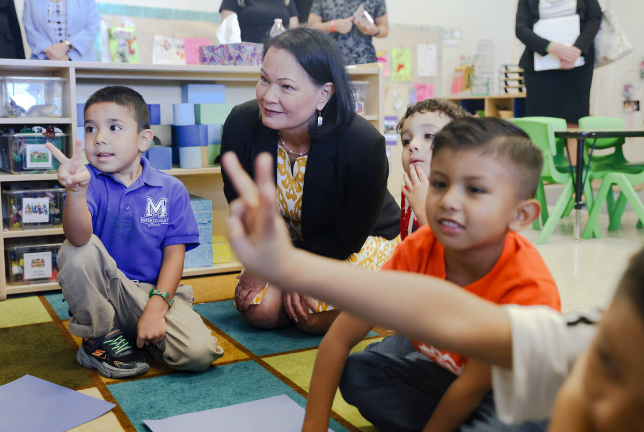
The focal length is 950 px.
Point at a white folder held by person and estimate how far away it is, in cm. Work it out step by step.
Pixel: (560, 35)
Opposite edges: (545, 70), (566, 15)
Apparent size = √((566 − 545)² + (70 − 15)²) = 59 px
Actual size ≈ 26.9 cm
Distance from the camera = focal length × actual size ÷ apparent size = 950 × 26.9 ÷ 59 = 433.1 cm
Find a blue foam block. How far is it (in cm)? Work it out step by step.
Pixel: (203, 93)
Opposite edges: (181, 93), (224, 93)
Apparent size = 224 − 181 = 43 px
Actual size ≈ 16.1 cm
Distance from the camera = focal length × actual size ÷ apparent size = 950 × 16.1 ÷ 43 = 355.7 cm
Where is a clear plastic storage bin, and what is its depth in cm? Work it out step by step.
Pixel: (31, 263)
Opposite edges: (6, 266), (55, 258)
Apparent size = √((55 − 6)² + (266 − 258)²) = 50 px
Actual size ≈ 16.5 cm
Distance from the camera = focal length × actual size ÷ apparent size = 950 × 16.5 ÷ 50 = 313.5 cm
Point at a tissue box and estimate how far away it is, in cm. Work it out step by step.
Pixel: (232, 54)
Opposite edges: (199, 55), (263, 53)
Apparent size = √((263 − 199)² + (55 − 53)²) = 64 px
Actual size ≈ 23.1 cm
Distance from the camera = focal length × actual size ÷ apparent size = 950 × 23.1 ÷ 64 = 342.9 cm
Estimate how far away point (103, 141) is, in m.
2.58
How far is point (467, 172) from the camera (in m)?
1.95
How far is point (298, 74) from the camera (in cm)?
261.0
